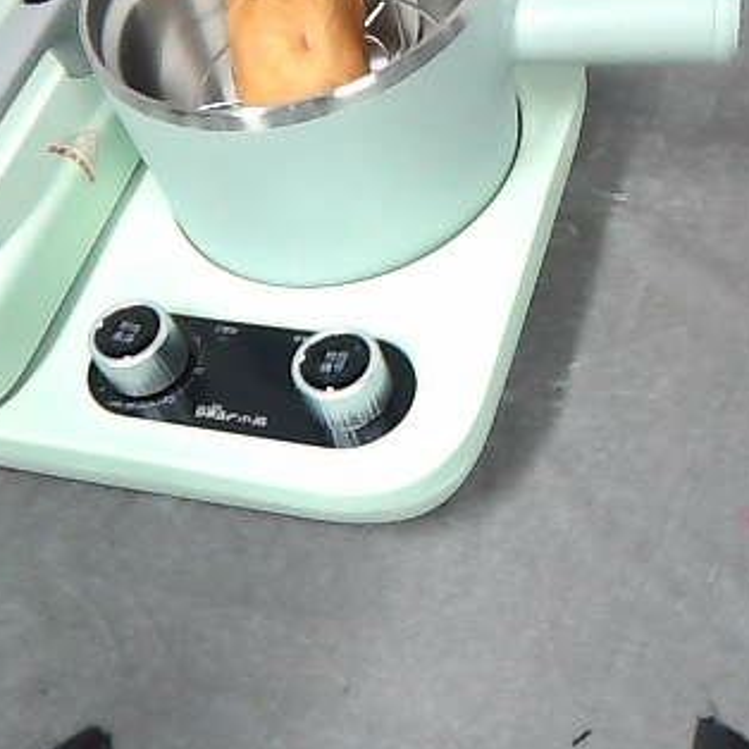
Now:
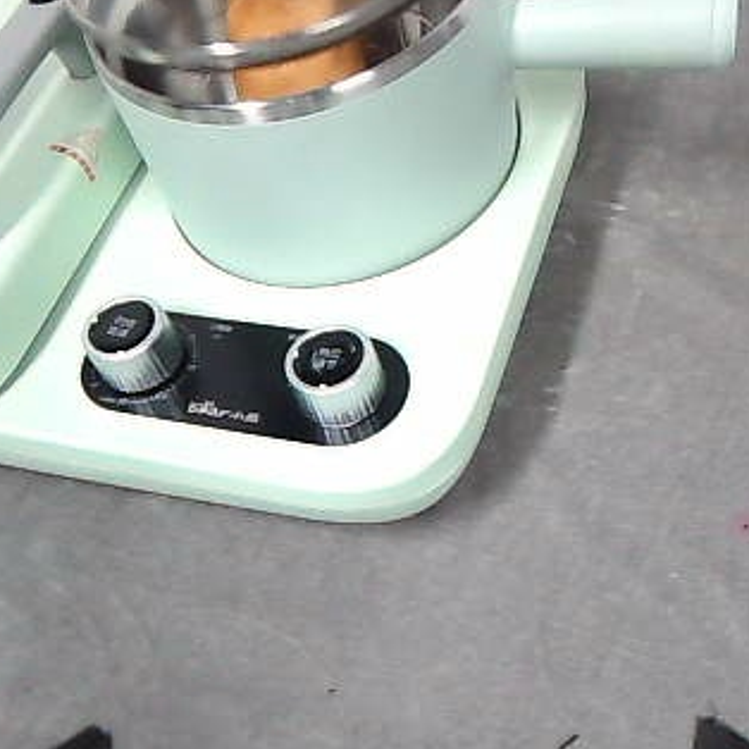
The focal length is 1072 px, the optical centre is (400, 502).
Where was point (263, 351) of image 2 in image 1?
[269, 353]
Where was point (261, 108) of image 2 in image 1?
[262, 114]
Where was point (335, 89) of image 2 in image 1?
[337, 94]
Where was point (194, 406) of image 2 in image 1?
[202, 410]
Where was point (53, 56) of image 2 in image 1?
[50, 55]
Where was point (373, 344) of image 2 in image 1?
[379, 346]
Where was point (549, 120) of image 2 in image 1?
[551, 114]
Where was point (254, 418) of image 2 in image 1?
[261, 421]
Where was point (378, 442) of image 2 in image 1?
[385, 444]
